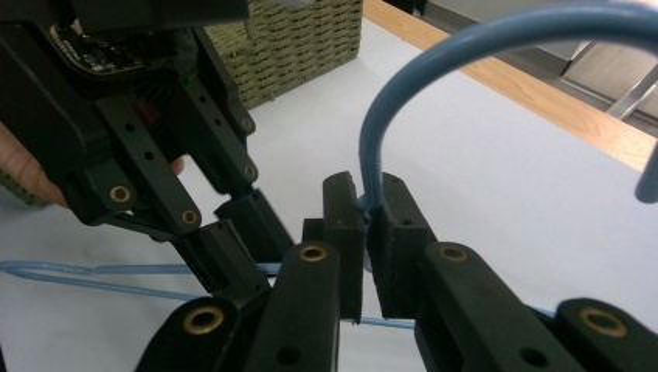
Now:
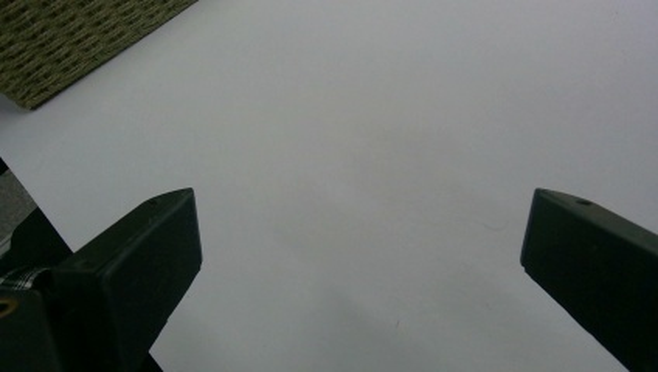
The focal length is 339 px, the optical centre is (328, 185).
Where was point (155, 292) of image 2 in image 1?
on the gripper
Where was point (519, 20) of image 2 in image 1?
[619, 277]
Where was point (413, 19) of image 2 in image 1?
[500, 229]
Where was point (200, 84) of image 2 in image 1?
hidden
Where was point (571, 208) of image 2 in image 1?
on the gripper
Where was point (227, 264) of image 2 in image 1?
out of view
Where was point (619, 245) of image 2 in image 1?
on the gripper
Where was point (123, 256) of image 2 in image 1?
on the gripper
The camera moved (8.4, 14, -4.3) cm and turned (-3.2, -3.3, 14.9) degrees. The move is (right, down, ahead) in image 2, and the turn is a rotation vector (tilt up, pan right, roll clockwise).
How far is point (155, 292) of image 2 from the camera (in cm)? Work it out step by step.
Match in image 1: it moves with the camera, so can't triangulate
Depth ≈ 7.1 cm
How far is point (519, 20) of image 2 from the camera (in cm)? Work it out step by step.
Match in image 1: (619, 277)
Lens distortion: small
With the camera's turn undone = (619, 277) rotated by (3.2, 3.3, -14.9) degrees = (665, 178)
Shift in y = 178 − 20 = 158 px
Pixels from centre = 178 − 185 = -7 px
Depth = (focal length × move down − pixels from centre × move ahead) ÷ shift = (339 × 14 − (-7) × (-4.3)) ÷ 158 = (4746 − 30.1) ÷ 158 = 4715.9 ÷ 158 = 29.8 cm
